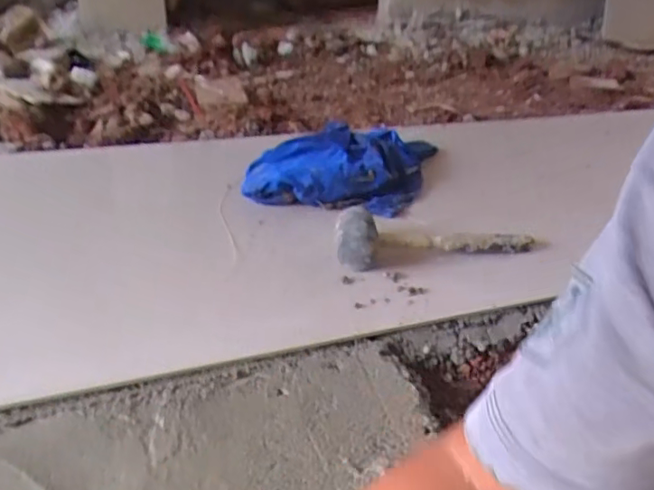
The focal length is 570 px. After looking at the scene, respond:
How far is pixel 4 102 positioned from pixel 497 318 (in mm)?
1111

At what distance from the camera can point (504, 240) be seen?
83.2 centimetres

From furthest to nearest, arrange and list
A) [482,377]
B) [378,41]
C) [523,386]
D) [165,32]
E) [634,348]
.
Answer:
[378,41] > [165,32] > [482,377] > [523,386] > [634,348]

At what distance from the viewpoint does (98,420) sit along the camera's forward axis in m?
0.56

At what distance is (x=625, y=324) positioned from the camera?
203mm

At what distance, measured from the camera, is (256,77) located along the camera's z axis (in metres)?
1.55

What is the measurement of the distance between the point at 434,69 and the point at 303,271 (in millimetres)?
1122

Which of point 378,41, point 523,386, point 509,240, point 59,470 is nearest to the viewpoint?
point 523,386

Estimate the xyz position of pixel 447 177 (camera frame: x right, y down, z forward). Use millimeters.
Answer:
(223, -125, 1049)

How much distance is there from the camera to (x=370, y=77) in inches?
61.11

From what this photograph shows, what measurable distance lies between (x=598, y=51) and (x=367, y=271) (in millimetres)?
1607

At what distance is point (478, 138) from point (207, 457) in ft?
2.99

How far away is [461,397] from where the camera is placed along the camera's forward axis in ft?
2.13

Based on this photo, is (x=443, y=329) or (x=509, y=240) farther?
(x=509, y=240)

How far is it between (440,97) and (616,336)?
1.39 m

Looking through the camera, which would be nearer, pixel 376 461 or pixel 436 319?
pixel 376 461

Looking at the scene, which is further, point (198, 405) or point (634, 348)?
point (198, 405)

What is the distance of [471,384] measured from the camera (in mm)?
663

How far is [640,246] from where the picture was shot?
0.21 meters

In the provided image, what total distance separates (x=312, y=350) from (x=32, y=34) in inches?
64.38

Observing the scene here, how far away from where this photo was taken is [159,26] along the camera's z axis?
6.008 ft

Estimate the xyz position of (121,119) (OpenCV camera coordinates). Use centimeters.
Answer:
(-44.6, -27.3, 125.8)

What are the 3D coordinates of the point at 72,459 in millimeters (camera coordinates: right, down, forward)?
(-231, 196, 522)
